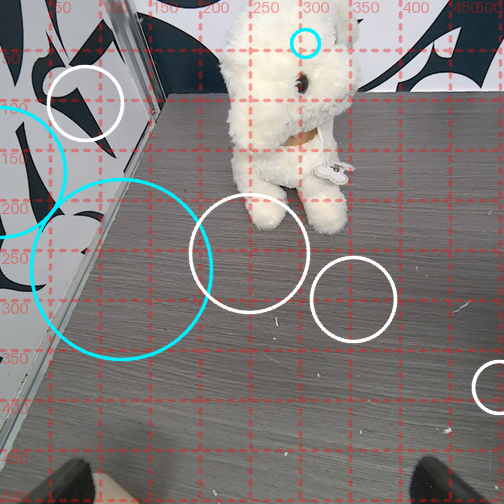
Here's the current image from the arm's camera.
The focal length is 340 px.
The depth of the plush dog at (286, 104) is 26.6 cm.
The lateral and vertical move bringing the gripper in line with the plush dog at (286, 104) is 3.3 cm to the right and 9.0 cm up.
